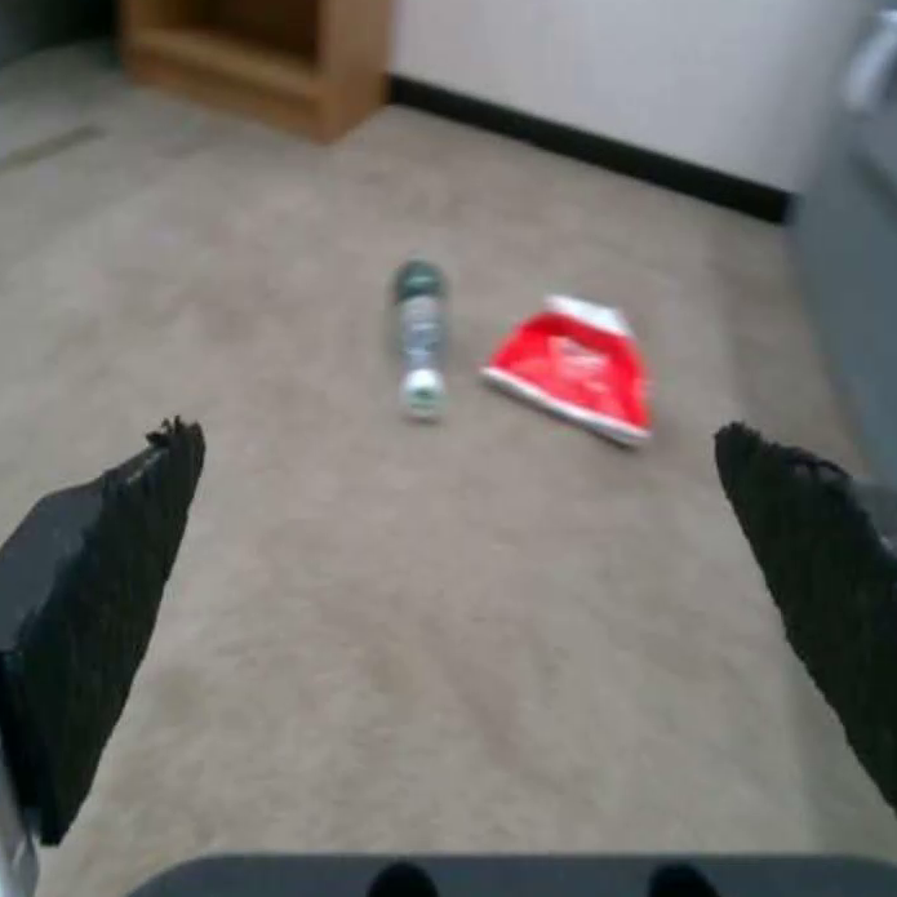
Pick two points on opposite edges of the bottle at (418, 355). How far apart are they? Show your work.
Actual size ≈ 14.3 cm
Edges: (418, 260), (418, 418)
Size in the image = 418 − 260 = 158 px
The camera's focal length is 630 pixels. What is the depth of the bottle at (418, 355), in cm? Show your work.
Depth = focal length × actual size ÷ size in the image = 630 × 14.3 ÷ 158 = 57.0 cm
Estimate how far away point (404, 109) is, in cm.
129.1
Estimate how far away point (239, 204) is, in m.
0.852
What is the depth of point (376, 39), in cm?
118.6
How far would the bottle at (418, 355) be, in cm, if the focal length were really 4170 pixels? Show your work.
Depth = focal length × actual size ÷ size in the image = 4170 × 14.3 ÷ 158 = 377.4 cm
